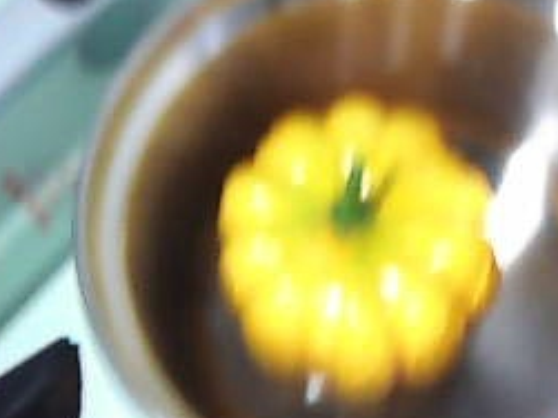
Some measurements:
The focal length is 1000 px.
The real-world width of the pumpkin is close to 3.0 inches.
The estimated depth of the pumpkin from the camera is 10.3 inches.
